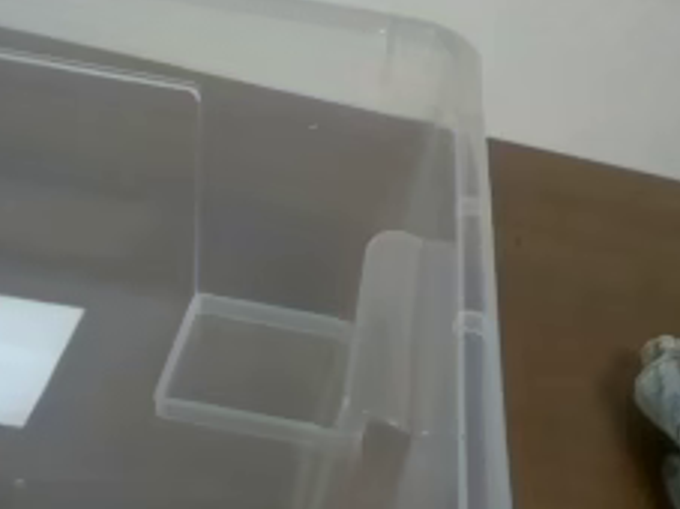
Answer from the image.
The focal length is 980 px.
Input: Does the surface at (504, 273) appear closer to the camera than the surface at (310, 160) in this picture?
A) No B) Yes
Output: A
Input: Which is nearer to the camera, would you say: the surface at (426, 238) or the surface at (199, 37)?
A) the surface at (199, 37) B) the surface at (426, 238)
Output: B
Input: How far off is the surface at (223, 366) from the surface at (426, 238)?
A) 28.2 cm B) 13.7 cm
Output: B
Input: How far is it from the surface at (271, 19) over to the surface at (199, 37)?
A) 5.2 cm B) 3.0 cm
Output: B
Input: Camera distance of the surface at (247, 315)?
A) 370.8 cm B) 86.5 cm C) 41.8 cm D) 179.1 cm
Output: C
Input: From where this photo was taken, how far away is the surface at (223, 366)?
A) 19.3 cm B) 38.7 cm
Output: B
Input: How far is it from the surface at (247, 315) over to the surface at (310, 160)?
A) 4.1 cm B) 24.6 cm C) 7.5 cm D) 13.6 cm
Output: C
